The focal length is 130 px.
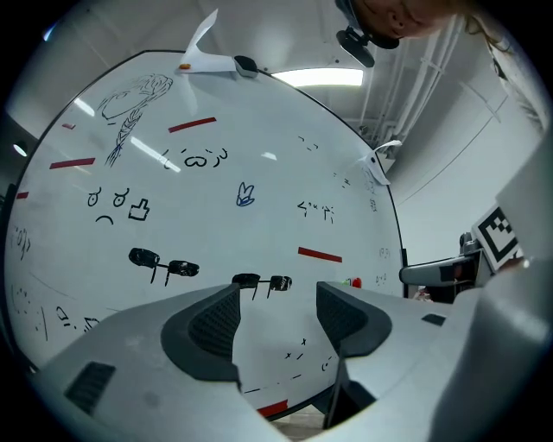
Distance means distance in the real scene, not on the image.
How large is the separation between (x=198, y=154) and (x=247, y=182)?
0.08 m

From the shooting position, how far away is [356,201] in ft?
1.03

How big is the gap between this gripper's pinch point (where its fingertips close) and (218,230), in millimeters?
96

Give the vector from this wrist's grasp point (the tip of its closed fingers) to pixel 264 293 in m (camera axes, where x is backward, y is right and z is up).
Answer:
(-0.040, -0.025, -0.037)

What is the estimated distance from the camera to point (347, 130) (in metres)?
0.47

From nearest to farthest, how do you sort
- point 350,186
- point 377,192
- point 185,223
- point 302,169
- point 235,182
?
point 185,223
point 235,182
point 302,169
point 350,186
point 377,192

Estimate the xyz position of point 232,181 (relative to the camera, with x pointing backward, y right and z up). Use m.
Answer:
(-0.168, -0.063, 0.053)

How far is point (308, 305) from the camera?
0.570ft

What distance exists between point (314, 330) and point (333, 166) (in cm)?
35.1

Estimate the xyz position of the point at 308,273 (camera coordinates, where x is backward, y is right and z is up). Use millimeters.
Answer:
(-188, 46, -81)

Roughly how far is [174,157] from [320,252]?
25.8cm

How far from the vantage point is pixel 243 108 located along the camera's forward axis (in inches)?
8.45

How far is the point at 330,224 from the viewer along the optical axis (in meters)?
0.24

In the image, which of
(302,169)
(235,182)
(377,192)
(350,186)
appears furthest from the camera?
(377,192)

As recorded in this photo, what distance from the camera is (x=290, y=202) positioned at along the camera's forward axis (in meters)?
0.21

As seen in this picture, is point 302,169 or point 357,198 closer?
point 302,169

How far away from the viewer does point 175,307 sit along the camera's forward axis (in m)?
0.04

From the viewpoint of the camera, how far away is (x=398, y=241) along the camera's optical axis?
17.54 inches

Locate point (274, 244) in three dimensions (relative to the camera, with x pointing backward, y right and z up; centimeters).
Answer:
(-17.4, -0.6, -3.3)

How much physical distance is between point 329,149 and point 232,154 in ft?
0.90

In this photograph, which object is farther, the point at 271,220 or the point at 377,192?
the point at 377,192

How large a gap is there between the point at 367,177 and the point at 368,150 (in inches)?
10.92

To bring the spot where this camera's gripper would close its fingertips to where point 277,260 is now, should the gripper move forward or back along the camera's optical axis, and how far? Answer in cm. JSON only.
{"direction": "forward", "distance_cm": 6.1}

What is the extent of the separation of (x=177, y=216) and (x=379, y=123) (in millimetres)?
3020

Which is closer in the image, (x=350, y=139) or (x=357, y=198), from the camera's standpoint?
(x=357, y=198)

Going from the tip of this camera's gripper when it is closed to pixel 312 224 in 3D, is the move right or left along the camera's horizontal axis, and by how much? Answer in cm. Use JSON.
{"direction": "right", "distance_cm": 4.9}

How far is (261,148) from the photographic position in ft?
0.68
